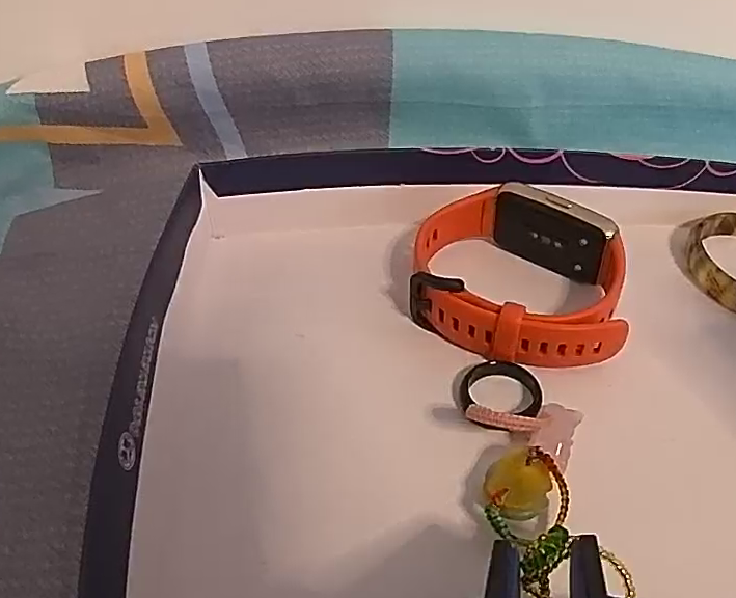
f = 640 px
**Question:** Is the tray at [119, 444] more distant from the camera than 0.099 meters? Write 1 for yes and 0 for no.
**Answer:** 1

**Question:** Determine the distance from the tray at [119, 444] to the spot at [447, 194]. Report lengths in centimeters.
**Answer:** about 14.0 centimeters

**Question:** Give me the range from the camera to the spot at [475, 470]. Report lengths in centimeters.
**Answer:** about 15.2 centimeters

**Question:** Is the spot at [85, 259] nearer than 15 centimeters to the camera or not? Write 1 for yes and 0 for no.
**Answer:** 0

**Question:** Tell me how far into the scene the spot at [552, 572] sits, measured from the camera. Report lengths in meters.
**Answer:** about 0.127 meters

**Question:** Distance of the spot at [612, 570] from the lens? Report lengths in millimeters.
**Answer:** about 128 millimeters

